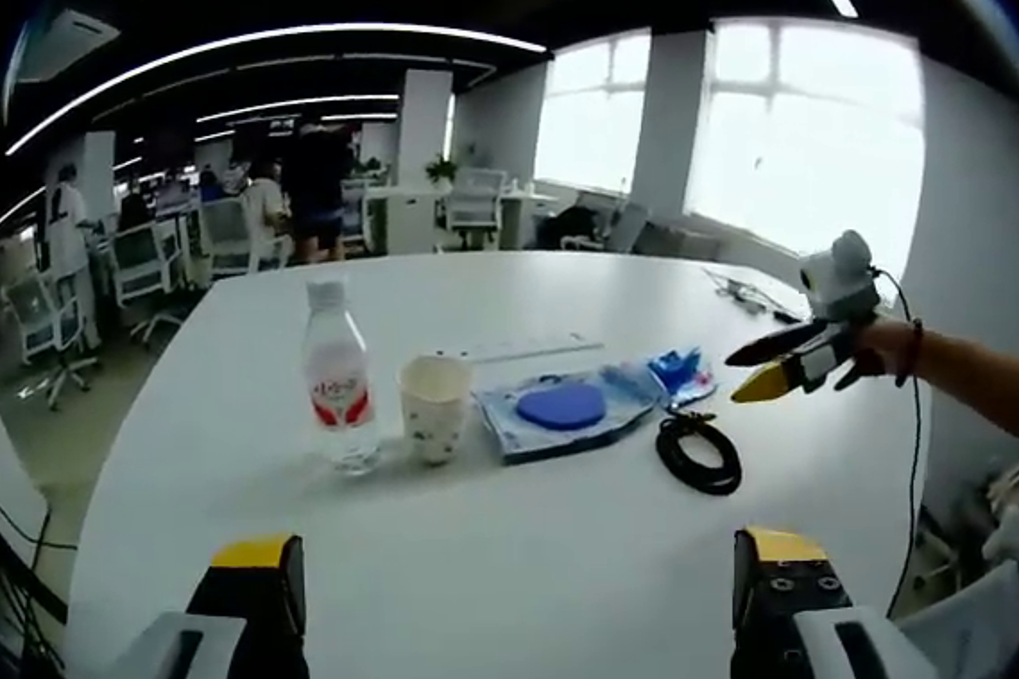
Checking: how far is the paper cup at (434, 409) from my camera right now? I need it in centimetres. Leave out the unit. 29.9
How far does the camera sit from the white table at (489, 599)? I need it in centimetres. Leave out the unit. 23.4
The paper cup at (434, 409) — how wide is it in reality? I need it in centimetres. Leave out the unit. 5.4
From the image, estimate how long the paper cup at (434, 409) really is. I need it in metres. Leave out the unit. 0.101
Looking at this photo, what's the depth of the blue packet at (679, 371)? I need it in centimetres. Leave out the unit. 50.0
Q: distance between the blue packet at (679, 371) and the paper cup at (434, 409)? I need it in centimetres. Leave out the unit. 36.5
